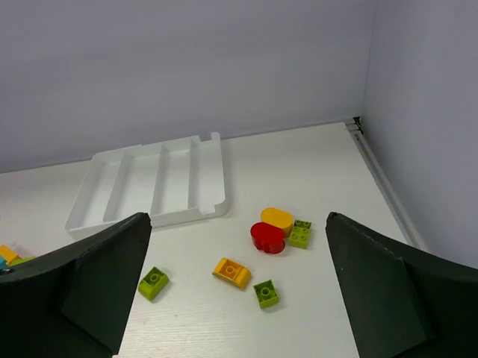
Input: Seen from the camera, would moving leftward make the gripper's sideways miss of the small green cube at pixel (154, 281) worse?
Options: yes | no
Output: no
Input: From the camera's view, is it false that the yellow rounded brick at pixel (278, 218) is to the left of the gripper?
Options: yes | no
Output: yes
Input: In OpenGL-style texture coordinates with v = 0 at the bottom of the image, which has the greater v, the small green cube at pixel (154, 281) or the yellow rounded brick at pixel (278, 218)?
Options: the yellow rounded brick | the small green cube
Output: the yellow rounded brick
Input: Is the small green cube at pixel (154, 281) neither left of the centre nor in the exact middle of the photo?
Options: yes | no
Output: no
